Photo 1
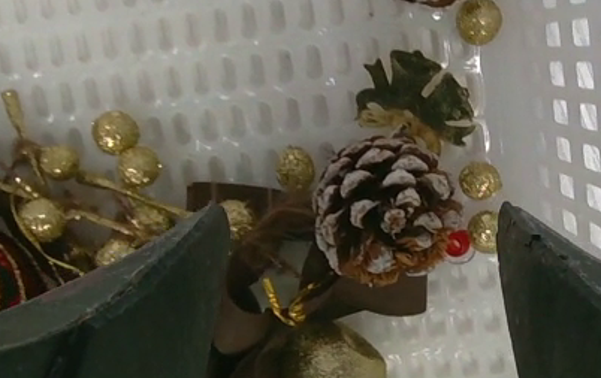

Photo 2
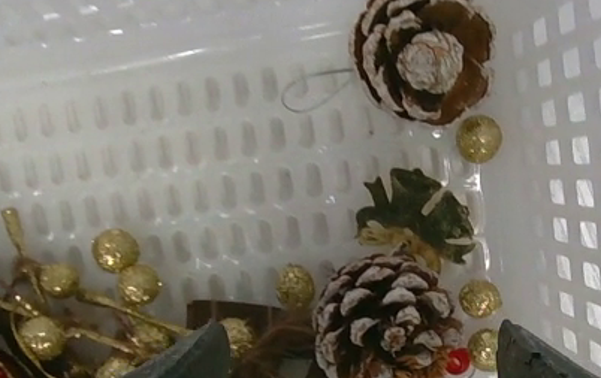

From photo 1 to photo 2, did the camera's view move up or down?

up

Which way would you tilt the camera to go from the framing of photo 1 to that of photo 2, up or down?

up

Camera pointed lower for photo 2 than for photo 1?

no

